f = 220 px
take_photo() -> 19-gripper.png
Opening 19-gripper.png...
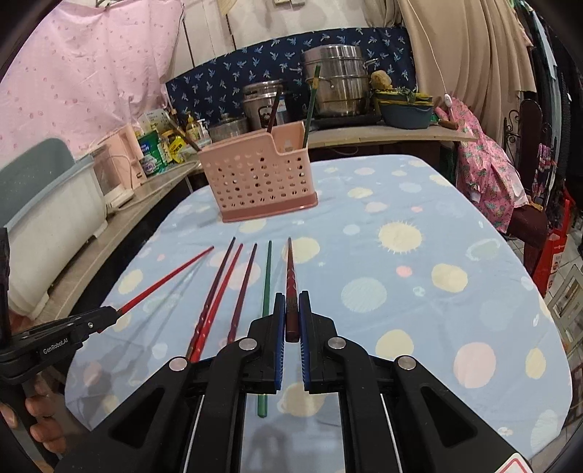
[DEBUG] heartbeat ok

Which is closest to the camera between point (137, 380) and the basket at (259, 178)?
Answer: point (137, 380)
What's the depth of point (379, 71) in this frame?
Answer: ~75.2 cm
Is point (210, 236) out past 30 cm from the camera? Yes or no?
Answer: yes
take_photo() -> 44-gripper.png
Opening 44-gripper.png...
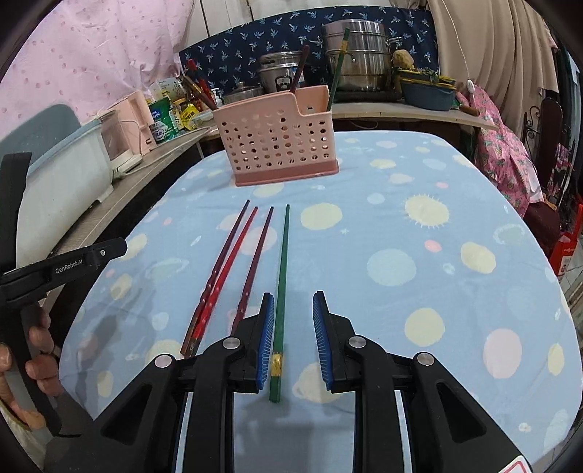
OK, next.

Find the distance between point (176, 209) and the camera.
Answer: ~38.3 cm
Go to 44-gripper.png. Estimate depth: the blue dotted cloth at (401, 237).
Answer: ~22.7 cm
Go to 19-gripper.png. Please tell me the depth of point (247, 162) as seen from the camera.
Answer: ~34.5 cm
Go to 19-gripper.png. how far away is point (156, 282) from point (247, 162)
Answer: ~24.9 cm
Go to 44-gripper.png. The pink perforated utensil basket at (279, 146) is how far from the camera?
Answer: ~33.1 cm
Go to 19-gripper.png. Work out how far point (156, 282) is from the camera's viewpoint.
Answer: ~31.9 cm
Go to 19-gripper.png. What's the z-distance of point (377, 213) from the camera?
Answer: ~33.6 cm
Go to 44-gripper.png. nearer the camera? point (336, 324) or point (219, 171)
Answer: point (336, 324)
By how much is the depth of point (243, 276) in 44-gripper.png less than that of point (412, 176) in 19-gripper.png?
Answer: 18.9 cm
